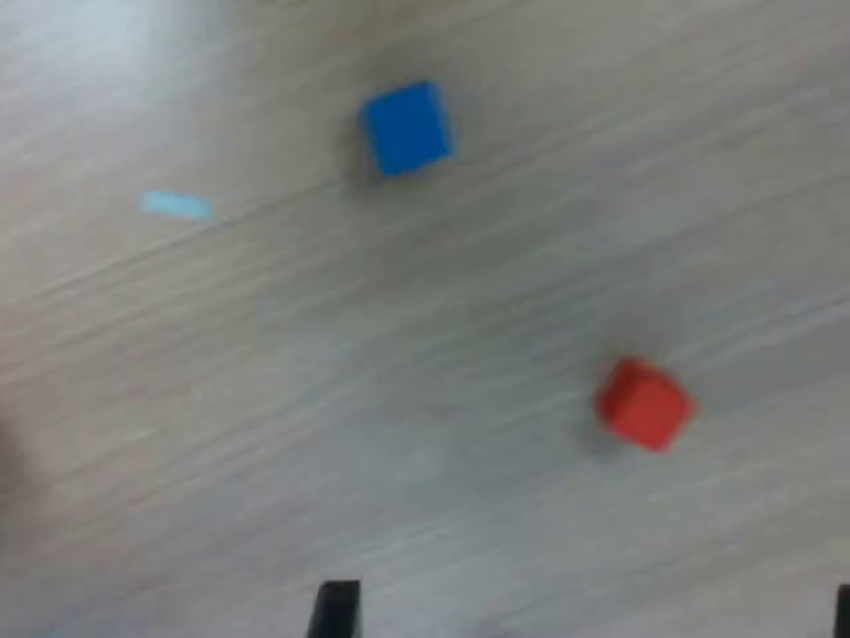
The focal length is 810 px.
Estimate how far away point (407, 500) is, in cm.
36.2
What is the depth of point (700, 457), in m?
0.362
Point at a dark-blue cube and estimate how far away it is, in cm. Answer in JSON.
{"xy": [405, 120], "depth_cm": 28.0}
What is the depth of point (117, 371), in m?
0.334
